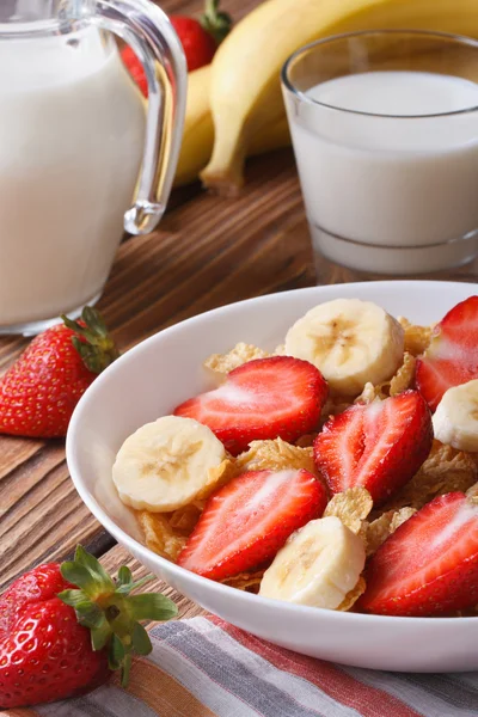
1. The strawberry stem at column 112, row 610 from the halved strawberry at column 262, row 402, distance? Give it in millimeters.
75 mm.
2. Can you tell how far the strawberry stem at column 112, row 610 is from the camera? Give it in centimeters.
37.4 cm.
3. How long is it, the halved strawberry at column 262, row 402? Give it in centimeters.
3.8 cm.
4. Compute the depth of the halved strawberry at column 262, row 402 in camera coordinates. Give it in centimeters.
42.3 cm.
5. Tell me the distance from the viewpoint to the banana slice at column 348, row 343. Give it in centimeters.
43.7 cm.
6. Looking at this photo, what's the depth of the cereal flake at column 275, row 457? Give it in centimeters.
40.0 cm.
